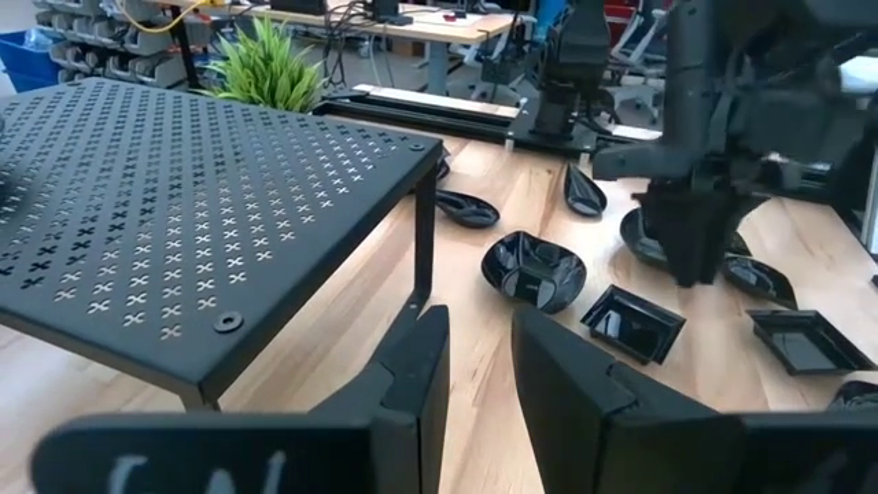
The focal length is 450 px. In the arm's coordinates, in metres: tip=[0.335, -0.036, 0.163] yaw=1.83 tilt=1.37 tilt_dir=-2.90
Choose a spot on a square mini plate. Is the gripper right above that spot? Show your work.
Square mini plate: pixel (812, 349)
Where the gripper would land: (466, 416)
Offset right in the picture ≈ 0.285 m
Offset up in the picture ≈ 0.163 m
Picture right, in the arm's axes = (cos(yaw), sin(yaw)) = (cos(1.83), sin(1.83)) = (-0.256, 0.967)
Picture up, in the arm's axes = (-sin(yaw), cos(yaw)) = (-0.967, -0.256)
Move = offset right * picture right + offset up * picture up = 0.285 * (-0.256, 0.967) + 0.163 * (-0.967, -0.256) = (-0.231, 0.234) m
Target = tip + move = (0.335, -0.036) + (-0.231, 0.234) = (0.104, 0.198) m
Length of the move = sqrt((-0.231)^2 + 0.234^2) = 0.329 m
Lined up (within 0.02 m)? 0.329 >= 0.02, so no
